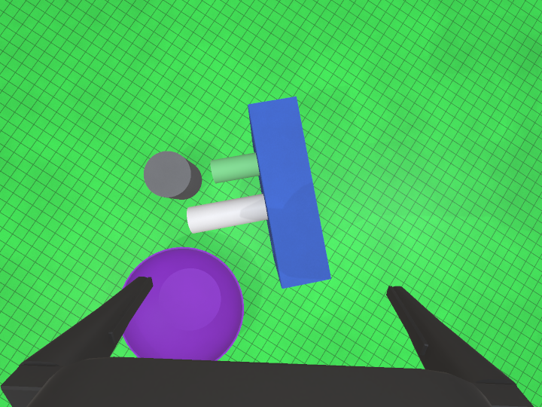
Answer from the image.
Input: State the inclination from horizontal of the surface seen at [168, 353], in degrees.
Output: 48
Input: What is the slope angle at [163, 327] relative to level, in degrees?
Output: 34
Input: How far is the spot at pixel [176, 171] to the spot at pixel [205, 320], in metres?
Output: 0.145
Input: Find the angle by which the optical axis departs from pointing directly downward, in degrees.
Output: 3
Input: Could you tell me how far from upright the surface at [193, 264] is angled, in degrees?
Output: 56
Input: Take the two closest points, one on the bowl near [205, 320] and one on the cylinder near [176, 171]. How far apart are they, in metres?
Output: 0.043
